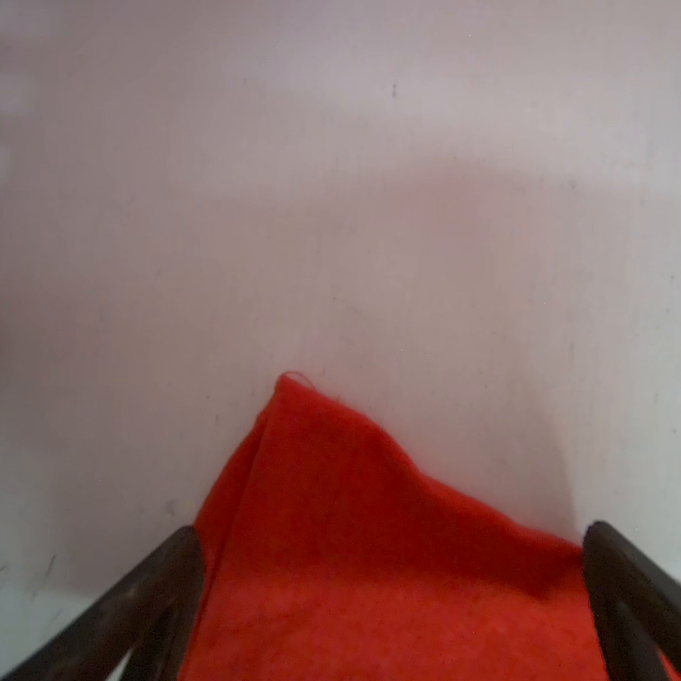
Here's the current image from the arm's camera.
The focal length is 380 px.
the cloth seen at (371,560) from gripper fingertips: 0.7 centimetres
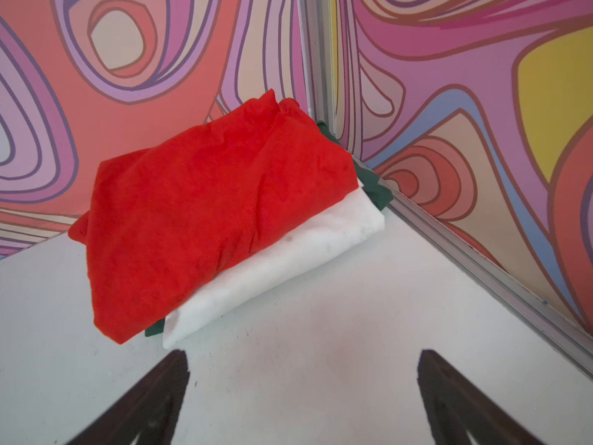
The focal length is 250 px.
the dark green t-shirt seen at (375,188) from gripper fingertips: 22.0 centimetres
